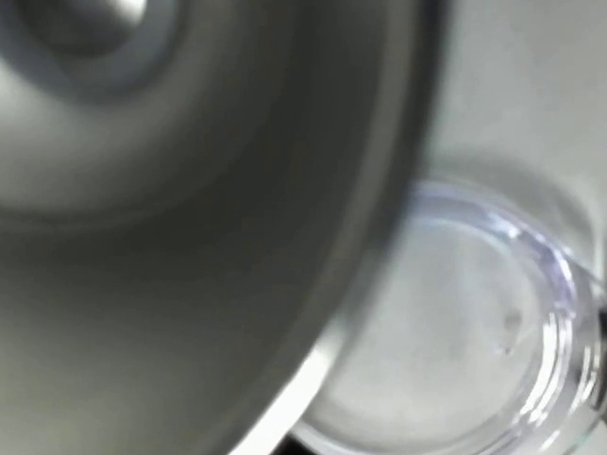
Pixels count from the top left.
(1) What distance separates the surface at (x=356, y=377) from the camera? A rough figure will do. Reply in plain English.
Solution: Around 16 cm.
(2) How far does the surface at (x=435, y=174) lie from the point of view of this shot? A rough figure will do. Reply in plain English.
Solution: 15 cm from the camera.
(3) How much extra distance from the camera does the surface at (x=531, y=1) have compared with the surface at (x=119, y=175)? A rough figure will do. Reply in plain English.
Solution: The surface at (x=531, y=1) is farther by 3 cm.
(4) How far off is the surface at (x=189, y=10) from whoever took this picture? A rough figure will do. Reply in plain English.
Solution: It's roughly 11 cm from the lens.
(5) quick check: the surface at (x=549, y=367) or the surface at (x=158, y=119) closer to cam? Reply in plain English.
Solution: The surface at (x=158, y=119) is nearer.
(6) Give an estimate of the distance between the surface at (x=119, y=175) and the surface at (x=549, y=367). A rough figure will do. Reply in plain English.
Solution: Just about 11 cm.
